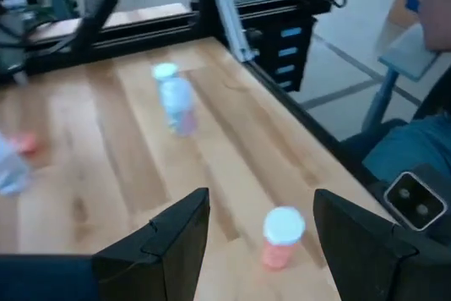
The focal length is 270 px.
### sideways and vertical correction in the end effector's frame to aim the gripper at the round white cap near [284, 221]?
Right: 0.018 meters, down: 0.050 meters.

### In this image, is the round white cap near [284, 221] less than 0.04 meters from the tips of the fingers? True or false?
False.

